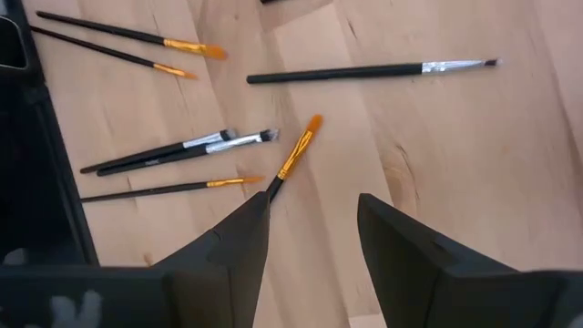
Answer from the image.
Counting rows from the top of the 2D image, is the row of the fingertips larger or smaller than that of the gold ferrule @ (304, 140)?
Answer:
larger
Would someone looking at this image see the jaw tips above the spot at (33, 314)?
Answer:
yes
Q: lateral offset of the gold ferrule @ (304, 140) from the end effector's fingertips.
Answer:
0.1 centimeters left
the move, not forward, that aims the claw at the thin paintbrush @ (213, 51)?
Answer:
6.2 centimeters left, then 5.8 centimeters up
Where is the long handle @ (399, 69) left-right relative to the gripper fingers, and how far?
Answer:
5.1 centimeters right
